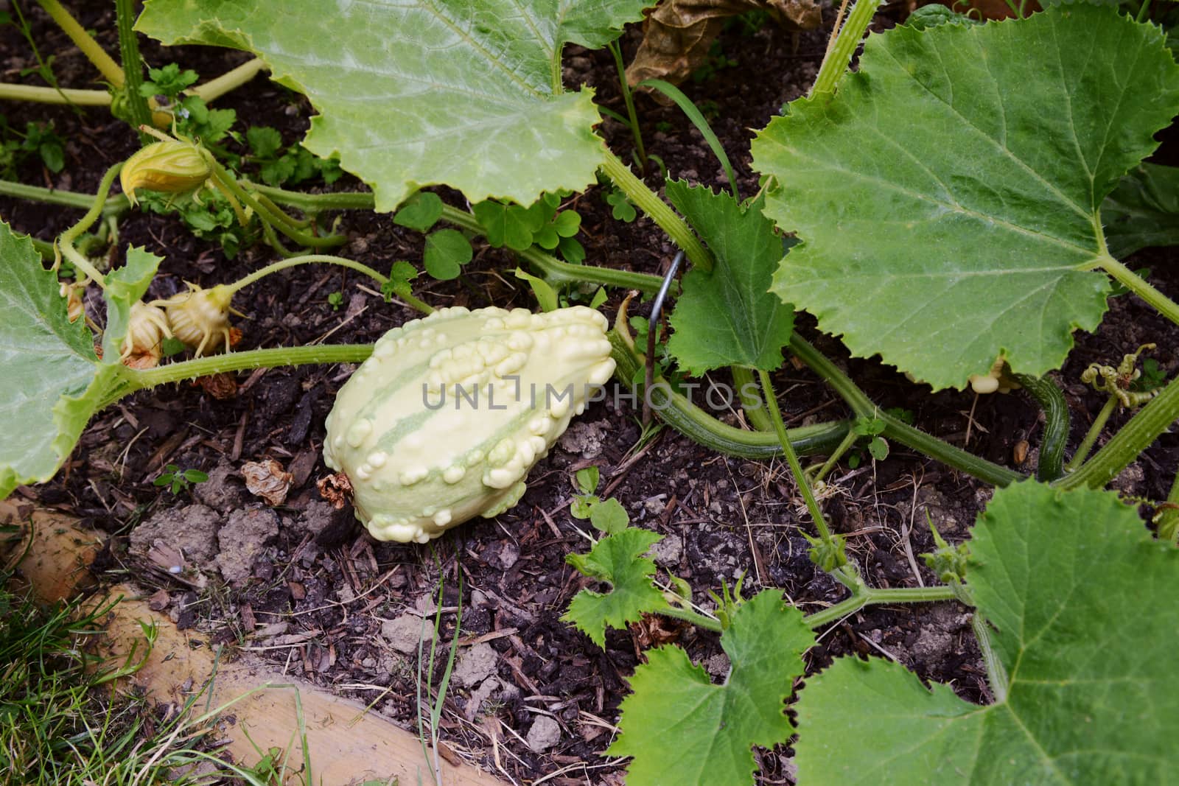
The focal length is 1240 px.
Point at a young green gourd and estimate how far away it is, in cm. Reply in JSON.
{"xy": [460, 412], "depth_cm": 58.1}
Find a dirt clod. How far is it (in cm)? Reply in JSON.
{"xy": [180, 532], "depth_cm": 62.9}
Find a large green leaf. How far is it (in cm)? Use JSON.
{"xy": [730, 286], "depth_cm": 57.8}
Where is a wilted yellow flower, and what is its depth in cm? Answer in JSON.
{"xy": [165, 169], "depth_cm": 61.0}
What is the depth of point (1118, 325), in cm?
64.2
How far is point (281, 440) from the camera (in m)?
0.655
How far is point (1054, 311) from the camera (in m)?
0.512
